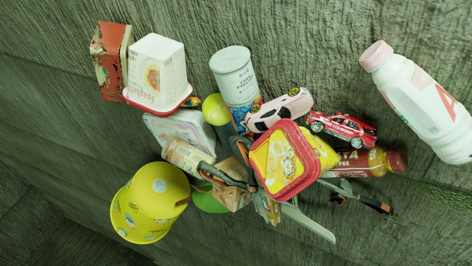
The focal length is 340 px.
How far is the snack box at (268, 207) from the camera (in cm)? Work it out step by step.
Opposite edges: (253, 194), (280, 221)
True span ≈ 10.0 cm
Span in pixels = √((280 − 253)² + (221 − 194)²) = 38 px
Depth = focal length × true span ÷ span in pixels = 340 × 10.0 ÷ 38 = 89.5 cm
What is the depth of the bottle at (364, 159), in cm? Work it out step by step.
Opposite edges: (331, 168), (407, 167)
True span ≈ 13.7 cm
Span in pixels = √((407 − 331)² + (168 − 167)²) = 76 px
Depth = focal length × true span ÷ span in pixels = 340 × 13.7 ÷ 76 = 61.3 cm
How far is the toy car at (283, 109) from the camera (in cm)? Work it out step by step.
Opposite edges: (246, 124), (311, 95)
True span ≈ 12.3 cm
Span in pixels = √((311 − 246)² + (124 − 95)²) = 71 px
Depth = focal length × true span ÷ span in pixels = 340 × 12.3 ÷ 71 = 58.9 cm
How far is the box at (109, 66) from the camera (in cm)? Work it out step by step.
Opposite edges: (114, 22), (103, 99)
True span ≈ 16.0 cm
Span in pixels = √((114 − 103)² + (99 − 22)²) = 78 px
Depth = focal length × true span ÷ span in pixels = 340 × 16.0 ÷ 78 = 69.7 cm
